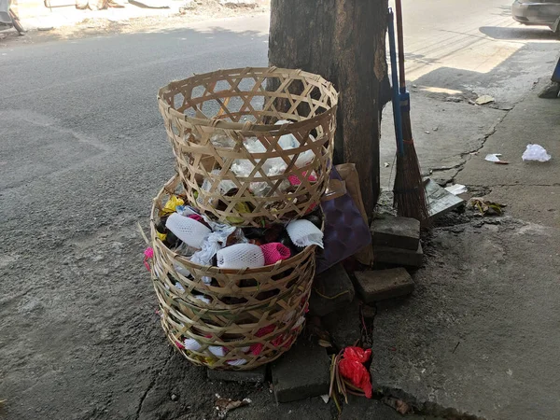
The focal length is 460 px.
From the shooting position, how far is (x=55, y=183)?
3.54 meters

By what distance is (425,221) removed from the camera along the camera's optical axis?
283 cm

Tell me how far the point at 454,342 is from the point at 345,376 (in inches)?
21.4

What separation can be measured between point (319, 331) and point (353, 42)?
1.42m

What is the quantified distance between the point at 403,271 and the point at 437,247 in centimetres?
44

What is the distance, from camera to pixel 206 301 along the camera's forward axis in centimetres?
174

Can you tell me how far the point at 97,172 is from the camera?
3.72 metres

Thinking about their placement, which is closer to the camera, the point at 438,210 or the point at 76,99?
the point at 438,210

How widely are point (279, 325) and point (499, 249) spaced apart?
152 cm

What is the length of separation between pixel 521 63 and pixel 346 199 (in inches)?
260

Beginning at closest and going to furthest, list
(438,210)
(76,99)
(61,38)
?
1. (438,210)
2. (76,99)
3. (61,38)

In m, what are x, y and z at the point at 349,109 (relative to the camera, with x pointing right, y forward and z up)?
(0.37, 2.43, 0.53)

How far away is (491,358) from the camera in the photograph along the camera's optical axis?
199 centimetres

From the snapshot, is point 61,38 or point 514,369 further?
point 61,38

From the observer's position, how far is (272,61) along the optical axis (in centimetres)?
248

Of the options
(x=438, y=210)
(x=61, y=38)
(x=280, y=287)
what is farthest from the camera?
(x=61, y=38)

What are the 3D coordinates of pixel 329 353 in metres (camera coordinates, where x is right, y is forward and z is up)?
(0.22, 2.09, -0.65)

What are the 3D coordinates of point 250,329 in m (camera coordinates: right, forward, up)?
(-0.11, 1.77, -0.46)

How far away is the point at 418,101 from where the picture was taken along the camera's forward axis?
5500 mm

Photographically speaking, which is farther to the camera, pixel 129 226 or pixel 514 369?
pixel 129 226

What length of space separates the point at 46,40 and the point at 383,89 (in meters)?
8.30

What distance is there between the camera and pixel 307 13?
2.27 metres

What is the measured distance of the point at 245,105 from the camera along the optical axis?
227 cm
